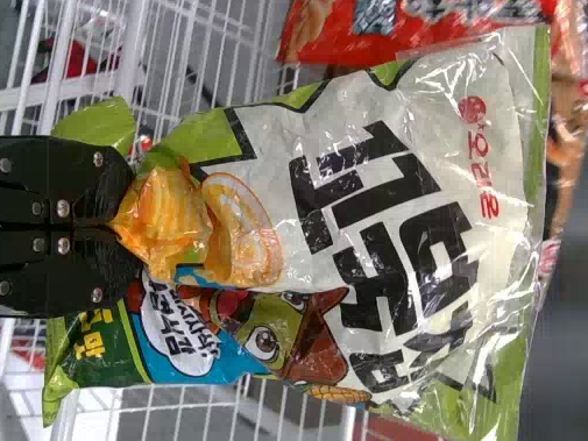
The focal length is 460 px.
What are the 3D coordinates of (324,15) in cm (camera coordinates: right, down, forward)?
(2.3, -15.6, 34.7)

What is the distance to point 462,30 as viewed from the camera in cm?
32.2

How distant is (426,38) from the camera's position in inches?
12.97

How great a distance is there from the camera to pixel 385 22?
0.34m

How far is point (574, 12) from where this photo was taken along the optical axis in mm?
312

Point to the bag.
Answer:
[384, 228]

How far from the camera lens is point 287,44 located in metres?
0.37

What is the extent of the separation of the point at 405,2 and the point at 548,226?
0.622ft

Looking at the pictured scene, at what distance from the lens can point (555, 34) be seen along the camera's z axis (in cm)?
30.6

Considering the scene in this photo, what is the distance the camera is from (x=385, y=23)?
336 mm

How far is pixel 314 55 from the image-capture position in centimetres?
35.7

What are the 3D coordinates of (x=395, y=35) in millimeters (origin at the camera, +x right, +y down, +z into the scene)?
(74, -136, 336)
